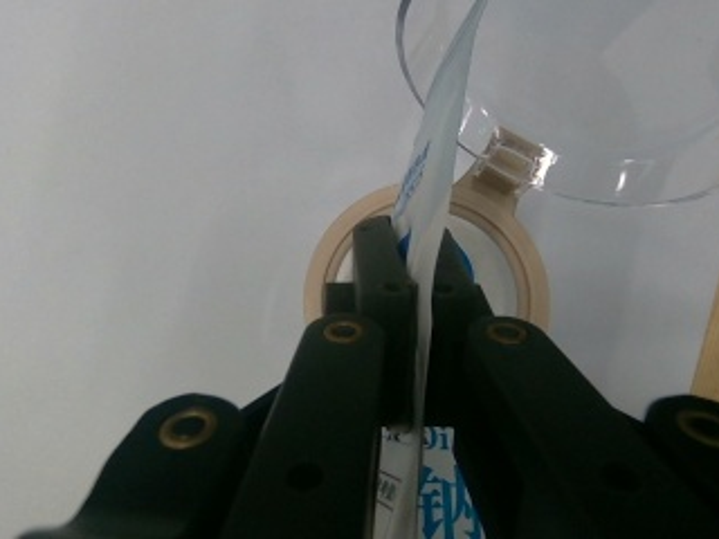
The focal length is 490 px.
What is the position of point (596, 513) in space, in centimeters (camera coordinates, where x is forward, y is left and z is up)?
(4.7, -2.3, -2.4)

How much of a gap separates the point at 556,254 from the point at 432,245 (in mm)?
176

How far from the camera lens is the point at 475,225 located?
163 mm

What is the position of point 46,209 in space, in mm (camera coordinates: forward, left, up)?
(268, 174, 33)

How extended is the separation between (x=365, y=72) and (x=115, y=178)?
147 millimetres

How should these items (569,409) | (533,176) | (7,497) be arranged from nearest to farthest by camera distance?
1. (569,409)
2. (533,176)
3. (7,497)

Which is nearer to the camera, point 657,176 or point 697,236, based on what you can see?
point 657,176

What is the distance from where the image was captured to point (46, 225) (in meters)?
0.268

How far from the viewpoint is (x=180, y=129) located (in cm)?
26.4

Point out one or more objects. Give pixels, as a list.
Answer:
- clear lid (605, 102)

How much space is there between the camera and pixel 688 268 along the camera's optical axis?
9.54 inches

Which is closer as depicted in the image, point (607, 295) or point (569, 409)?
point (569, 409)

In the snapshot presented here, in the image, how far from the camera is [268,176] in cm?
25.9

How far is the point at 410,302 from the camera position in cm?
8.8

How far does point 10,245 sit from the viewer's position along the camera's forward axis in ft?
0.883

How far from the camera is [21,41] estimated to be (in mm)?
275

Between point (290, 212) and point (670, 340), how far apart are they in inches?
7.99

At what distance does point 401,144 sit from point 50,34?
8.22 inches
